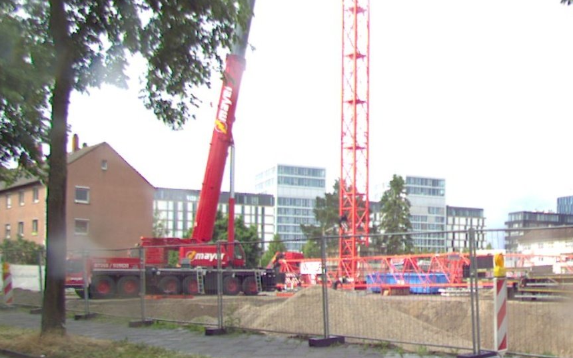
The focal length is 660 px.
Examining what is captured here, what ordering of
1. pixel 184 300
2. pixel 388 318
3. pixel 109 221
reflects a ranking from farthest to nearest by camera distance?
pixel 109 221 > pixel 184 300 > pixel 388 318

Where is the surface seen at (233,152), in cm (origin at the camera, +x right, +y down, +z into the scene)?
(-365, -182, 5043)

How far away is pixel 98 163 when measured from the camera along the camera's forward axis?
63637mm

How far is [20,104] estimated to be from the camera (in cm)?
2215

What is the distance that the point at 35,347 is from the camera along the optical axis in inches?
491

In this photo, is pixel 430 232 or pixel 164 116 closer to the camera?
pixel 430 232

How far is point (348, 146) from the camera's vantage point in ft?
220

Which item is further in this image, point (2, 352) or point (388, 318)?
point (388, 318)

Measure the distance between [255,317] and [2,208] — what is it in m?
42.1

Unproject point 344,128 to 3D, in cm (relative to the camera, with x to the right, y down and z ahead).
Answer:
(587, -491, 6727)

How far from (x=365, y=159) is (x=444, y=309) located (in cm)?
2918

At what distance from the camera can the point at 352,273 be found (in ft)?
208

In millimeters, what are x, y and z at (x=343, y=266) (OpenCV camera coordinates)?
(4722, 6974, 54388)

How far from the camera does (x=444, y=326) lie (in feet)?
121

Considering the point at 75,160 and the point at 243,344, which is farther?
the point at 75,160

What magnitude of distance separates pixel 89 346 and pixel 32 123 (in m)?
13.2

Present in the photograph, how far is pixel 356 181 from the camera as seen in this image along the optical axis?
64797mm

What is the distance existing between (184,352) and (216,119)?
39378mm

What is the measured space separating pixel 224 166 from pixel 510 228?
41.8 m

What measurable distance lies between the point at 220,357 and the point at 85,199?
57.5 meters

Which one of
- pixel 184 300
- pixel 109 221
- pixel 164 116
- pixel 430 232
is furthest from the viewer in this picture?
pixel 109 221

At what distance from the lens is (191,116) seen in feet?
55.3

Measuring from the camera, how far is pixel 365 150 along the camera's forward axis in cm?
6622
